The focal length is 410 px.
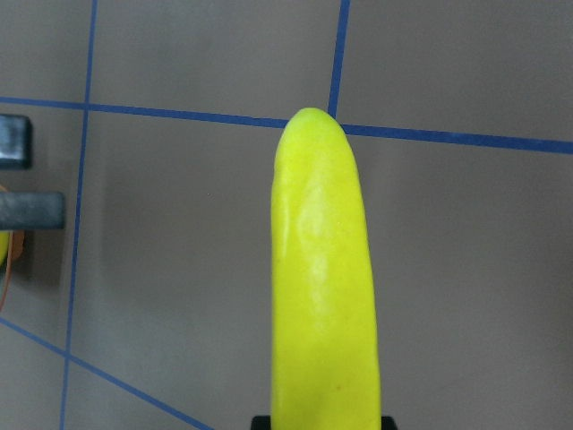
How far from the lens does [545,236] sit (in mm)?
352

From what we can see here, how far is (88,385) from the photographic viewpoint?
651mm

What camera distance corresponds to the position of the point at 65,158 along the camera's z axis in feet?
2.139

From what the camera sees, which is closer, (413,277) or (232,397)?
(413,277)

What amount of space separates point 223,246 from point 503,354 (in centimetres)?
32.0

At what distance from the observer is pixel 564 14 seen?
339 mm

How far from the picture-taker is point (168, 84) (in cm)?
54.5

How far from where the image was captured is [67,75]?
2.109 ft

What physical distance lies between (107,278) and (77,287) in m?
0.076

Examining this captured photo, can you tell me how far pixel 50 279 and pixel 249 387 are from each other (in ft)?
1.328

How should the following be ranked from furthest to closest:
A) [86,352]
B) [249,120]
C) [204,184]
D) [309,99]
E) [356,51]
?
[86,352] > [204,184] > [249,120] > [309,99] > [356,51]

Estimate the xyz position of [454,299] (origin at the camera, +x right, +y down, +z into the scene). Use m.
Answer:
(0.158, 0.081, 0.388)

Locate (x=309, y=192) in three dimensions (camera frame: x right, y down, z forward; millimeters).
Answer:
(8, -8, 146)

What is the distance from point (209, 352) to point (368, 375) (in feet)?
1.436

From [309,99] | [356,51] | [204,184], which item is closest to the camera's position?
[356,51]

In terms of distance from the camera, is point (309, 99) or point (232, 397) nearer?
point (309, 99)

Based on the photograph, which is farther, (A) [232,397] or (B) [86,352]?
(B) [86,352]

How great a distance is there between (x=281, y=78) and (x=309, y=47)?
0.148 ft

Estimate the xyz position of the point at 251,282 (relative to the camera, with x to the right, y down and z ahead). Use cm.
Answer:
(-4.3, 8.3, 49.5)

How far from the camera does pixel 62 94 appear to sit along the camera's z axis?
651 millimetres

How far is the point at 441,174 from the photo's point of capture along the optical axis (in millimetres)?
389

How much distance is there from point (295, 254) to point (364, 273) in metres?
0.024

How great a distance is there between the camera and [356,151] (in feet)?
1.403
